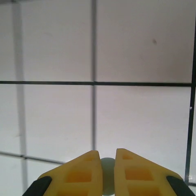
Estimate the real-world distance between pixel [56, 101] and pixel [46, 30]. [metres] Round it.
0.08 metres
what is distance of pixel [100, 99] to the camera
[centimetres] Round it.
18 centimetres
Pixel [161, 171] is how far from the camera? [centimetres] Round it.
6 centimetres
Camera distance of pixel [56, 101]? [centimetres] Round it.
20 centimetres
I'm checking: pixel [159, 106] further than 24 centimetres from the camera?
No
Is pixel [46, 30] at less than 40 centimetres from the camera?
Yes
